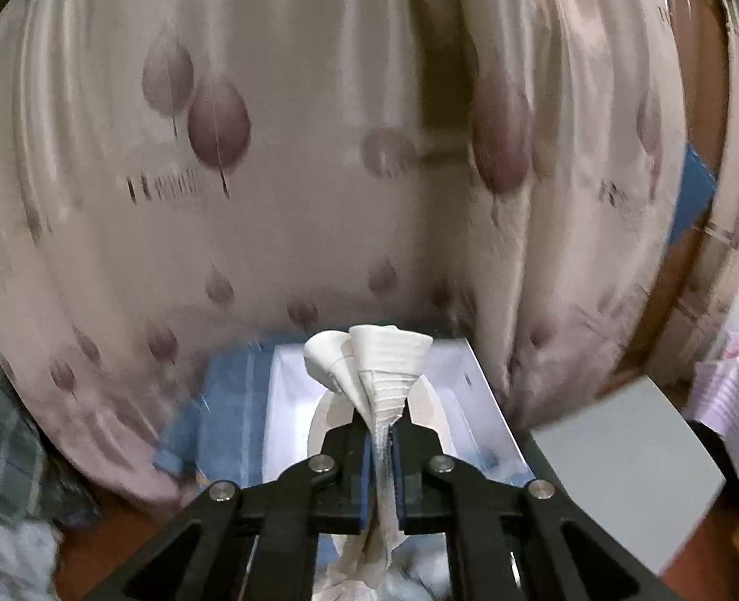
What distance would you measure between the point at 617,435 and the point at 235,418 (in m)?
0.75

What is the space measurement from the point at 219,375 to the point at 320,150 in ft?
1.37

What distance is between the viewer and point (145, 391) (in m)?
0.50

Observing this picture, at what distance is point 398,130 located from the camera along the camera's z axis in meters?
0.40

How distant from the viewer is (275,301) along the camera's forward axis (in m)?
0.57

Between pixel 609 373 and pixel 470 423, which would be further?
pixel 609 373

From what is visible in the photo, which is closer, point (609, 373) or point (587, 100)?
point (587, 100)

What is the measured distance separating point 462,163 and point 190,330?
557mm

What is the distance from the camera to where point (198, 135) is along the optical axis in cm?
34.8

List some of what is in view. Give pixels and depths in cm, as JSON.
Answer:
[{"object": "blue cloth", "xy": [223, 407], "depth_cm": 47.6}, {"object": "pale open box", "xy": [469, 386], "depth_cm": 47.3}, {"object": "grey flat panel", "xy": [626, 470], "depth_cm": 41.5}]

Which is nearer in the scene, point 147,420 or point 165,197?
point 165,197

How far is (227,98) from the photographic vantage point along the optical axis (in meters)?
0.33

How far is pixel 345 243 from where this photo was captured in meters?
0.51

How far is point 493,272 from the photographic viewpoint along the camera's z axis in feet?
1.36

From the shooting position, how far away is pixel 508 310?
0.44 m

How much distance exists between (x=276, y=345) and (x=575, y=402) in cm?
87.4

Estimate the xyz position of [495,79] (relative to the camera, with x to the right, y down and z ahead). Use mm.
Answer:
(137, -249, 277)

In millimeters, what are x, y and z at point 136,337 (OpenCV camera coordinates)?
(-418, 61, 465)
